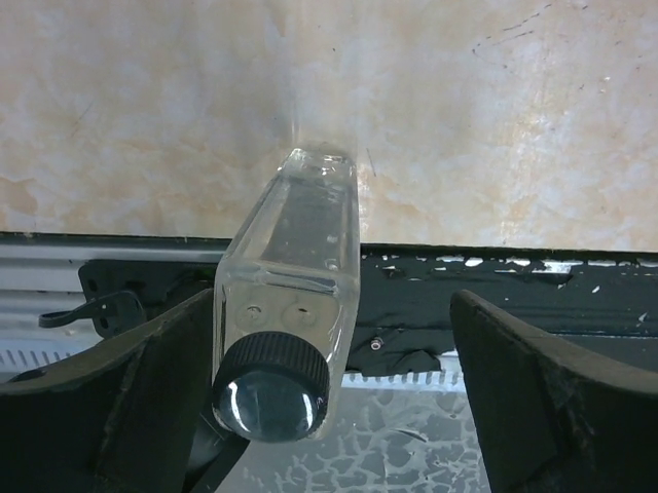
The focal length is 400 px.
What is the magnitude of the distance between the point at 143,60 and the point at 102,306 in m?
0.19

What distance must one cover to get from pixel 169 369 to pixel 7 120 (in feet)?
0.87

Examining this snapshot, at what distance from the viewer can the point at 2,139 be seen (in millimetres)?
270

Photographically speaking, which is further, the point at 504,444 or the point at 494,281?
the point at 494,281

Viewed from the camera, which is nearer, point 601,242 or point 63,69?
point 63,69

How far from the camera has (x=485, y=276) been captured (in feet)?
0.96

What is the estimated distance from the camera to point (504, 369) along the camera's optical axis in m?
0.10

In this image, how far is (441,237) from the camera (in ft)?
0.93

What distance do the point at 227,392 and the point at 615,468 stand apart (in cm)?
8.5

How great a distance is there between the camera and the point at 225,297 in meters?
0.14

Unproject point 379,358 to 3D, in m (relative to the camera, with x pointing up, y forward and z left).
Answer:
(-0.091, 0.326, -0.037)

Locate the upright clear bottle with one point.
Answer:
(294, 272)

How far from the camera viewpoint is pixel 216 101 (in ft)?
0.83

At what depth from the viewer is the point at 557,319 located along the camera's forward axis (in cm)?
30.5

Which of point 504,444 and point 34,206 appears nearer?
point 504,444

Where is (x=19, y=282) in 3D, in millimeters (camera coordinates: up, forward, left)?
(-29, 321, 255)

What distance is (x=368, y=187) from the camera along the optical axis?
271 mm

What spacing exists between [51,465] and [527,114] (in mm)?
271
